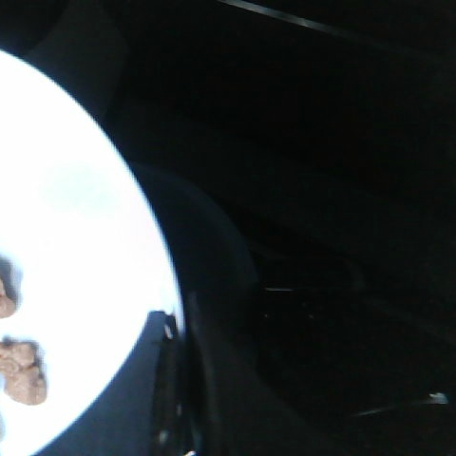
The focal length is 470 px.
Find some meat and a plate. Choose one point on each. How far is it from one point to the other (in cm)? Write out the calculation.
Meat: at (11, 360), depth ~ 13.2 cm
Plate: at (1, 171), depth ~ 12.8 cm
Gap across the image ~ 5.3 cm
Depth gap = 13.2 - 12.8 = 0.4 cm
Distance = sqrt(gap across the image**2 + depth gap**2) = sqrt(5.3**2 + 0.4**2) = 5.3 cm
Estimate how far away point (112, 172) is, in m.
0.106
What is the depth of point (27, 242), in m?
0.133
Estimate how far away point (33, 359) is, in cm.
13.3
